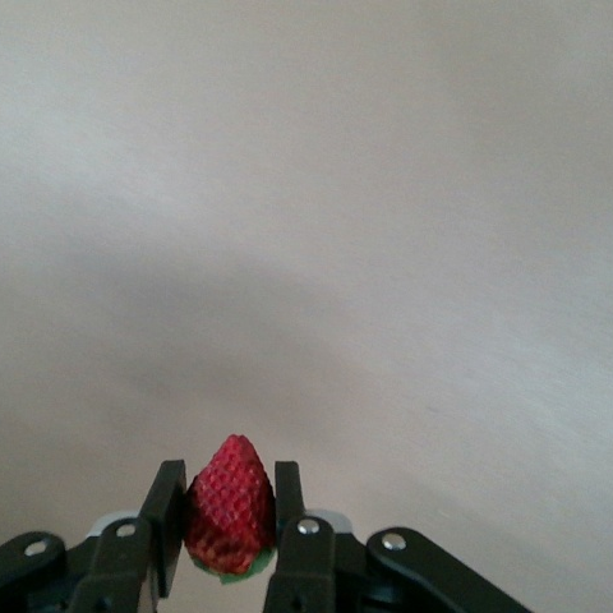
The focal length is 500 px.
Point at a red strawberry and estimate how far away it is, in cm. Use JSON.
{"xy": [229, 503], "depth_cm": 13.9}
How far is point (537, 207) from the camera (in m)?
0.27
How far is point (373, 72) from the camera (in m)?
0.29
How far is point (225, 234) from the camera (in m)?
0.30
